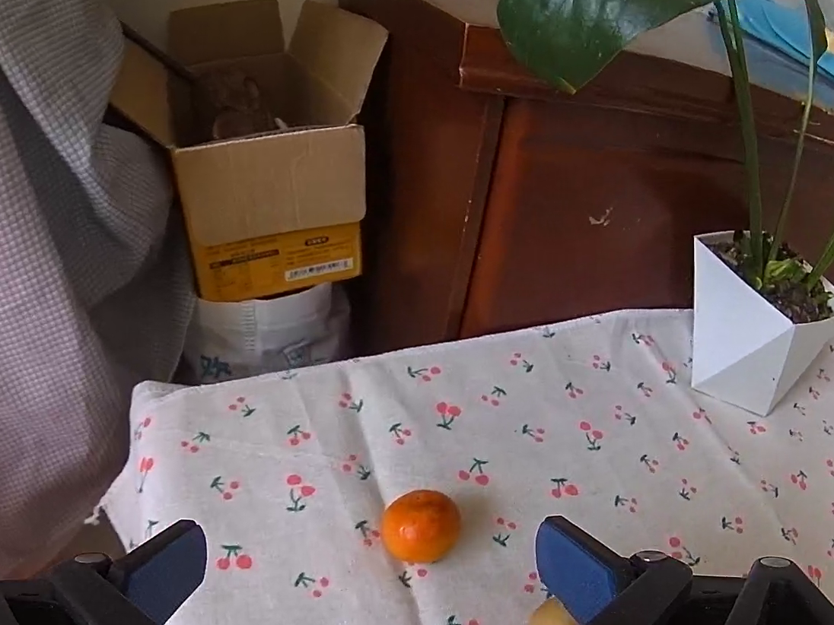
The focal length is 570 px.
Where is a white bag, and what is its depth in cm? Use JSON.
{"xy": [248, 339], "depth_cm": 43.9}
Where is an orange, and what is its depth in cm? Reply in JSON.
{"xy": [421, 524], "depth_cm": 21.2}
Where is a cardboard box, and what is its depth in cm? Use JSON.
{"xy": [273, 208], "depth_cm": 36.1}
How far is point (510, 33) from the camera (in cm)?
13.7
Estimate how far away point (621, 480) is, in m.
0.260
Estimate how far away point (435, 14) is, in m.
0.210
